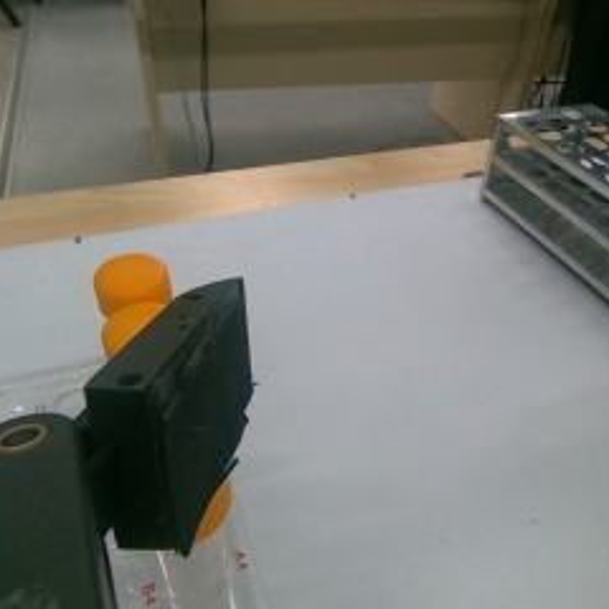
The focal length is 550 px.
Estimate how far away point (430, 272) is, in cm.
37.7
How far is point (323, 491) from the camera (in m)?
0.247
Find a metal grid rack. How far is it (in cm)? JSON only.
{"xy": [579, 173], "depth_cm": 36.2}
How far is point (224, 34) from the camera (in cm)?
135.5
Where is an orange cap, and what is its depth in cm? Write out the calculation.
Location: (133, 280)
Endpoints: (95, 289), (166, 274)
Span in pixels = sqrt((166 - 95)**2 + (289 - 274)**2) = 73 px
Actual span ~ 2.0 cm
Depth = focal length * actual span / span in pixels = 550 * 2.0 / 73 = 15.1 cm
